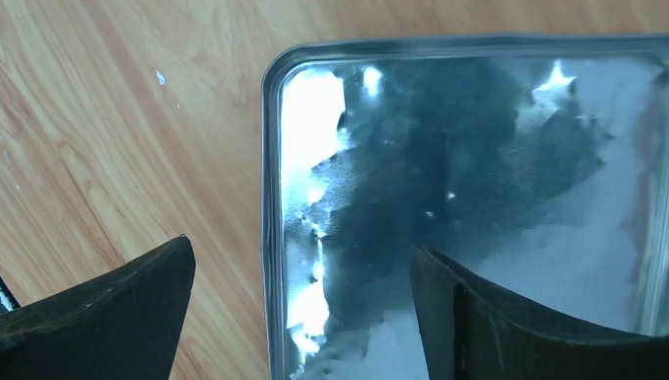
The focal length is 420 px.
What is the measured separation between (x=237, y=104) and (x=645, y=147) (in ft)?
0.620

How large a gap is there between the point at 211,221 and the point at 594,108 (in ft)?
0.615

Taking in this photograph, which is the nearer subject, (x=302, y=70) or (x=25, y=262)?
(x=302, y=70)

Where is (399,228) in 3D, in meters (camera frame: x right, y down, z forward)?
(0.031, 0.019, 0.205)

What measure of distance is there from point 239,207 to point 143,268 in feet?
0.324

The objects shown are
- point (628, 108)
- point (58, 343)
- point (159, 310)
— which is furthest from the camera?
point (628, 108)

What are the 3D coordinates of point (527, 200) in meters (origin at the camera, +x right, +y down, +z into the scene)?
(0.090, 0.005, 0.201)

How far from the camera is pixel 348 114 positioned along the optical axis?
0.199 meters

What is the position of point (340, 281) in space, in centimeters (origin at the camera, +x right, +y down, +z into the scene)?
(0.3, 4.6, 21.0)

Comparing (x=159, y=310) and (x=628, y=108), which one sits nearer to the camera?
(x=159, y=310)

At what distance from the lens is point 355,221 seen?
20.5 centimetres

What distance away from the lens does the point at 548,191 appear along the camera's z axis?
200 mm

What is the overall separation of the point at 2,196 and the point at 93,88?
7.9cm

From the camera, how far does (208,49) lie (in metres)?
0.200

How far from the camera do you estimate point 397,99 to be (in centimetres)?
19.7

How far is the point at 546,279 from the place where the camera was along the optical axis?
0.675 ft

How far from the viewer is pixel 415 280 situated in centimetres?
13.7

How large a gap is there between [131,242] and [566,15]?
0.233 meters

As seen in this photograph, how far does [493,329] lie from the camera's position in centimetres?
7.7

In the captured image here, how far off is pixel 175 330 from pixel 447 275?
82mm

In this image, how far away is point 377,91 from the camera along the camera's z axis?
19.7 centimetres

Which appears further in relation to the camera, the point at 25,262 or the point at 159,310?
the point at 25,262

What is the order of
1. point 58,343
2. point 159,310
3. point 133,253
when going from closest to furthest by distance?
point 58,343 → point 159,310 → point 133,253
